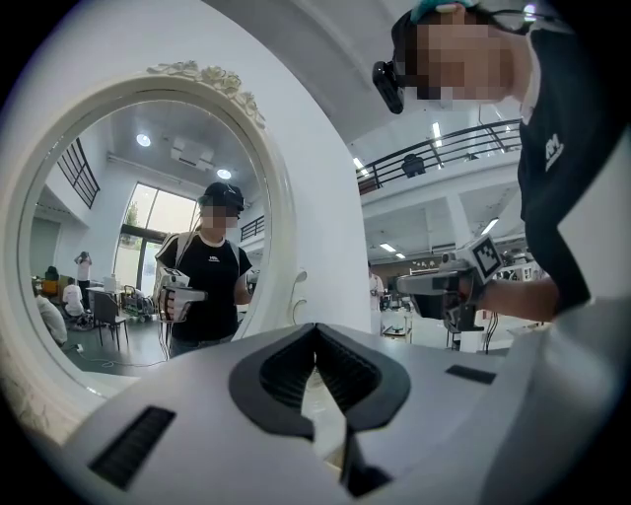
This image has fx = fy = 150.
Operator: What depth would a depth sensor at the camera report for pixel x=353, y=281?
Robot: 63.1 centimeters
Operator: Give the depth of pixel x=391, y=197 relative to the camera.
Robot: 252.8 centimeters
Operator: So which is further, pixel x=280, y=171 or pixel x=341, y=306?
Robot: pixel x=341, y=306
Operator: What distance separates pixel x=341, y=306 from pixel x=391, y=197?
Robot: 269.7 centimeters
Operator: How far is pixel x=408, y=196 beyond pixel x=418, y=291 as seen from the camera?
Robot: 213.0 centimeters
